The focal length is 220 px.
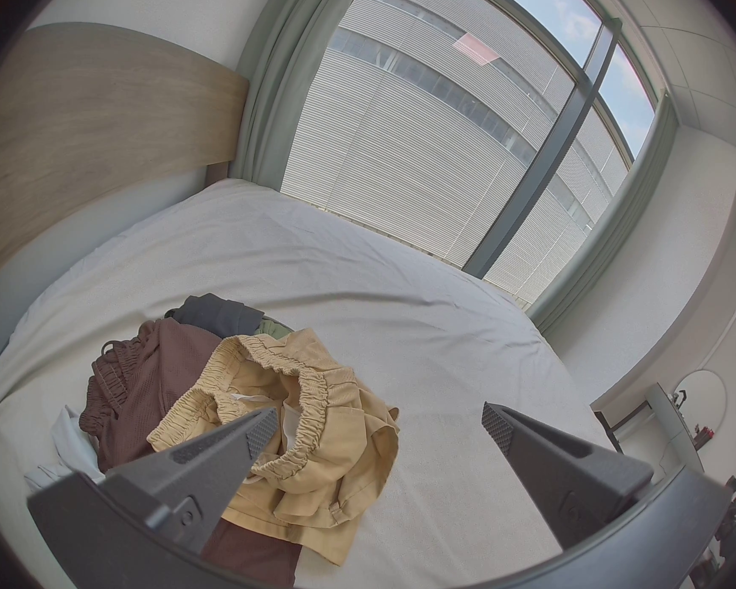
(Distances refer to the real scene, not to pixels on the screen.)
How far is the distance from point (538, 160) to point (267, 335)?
1721 millimetres

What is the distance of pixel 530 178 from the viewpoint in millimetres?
1103

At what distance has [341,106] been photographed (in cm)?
90.2

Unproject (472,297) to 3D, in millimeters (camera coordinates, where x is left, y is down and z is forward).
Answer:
(-520, 14, 1028)

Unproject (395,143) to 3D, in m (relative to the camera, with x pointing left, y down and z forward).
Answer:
(-0.144, -0.806, 1.033)

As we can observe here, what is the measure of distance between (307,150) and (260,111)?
31.5 centimetres

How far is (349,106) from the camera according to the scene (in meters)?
0.904

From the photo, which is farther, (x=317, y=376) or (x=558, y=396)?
(x=558, y=396)

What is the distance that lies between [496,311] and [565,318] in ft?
4.126

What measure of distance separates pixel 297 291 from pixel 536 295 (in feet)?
6.408

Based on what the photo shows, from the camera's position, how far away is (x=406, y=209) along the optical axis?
1258 mm

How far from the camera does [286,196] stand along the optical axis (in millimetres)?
1021

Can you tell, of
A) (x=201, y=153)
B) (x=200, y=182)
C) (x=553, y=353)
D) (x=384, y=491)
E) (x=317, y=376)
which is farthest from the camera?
(x=553, y=353)

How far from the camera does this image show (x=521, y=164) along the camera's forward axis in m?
1.104

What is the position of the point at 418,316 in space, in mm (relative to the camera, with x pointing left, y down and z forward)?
(-154, 66, 659)

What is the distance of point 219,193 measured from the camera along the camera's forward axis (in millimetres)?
724

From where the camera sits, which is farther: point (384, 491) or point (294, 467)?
point (384, 491)

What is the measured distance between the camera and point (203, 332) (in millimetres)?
269

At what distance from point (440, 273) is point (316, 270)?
701 millimetres

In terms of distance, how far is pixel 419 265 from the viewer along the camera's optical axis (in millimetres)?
1047

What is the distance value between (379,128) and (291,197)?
579 millimetres

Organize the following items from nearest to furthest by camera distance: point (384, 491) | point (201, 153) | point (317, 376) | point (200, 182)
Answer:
point (317, 376) < point (384, 491) < point (201, 153) < point (200, 182)

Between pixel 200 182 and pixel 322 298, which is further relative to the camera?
pixel 200 182
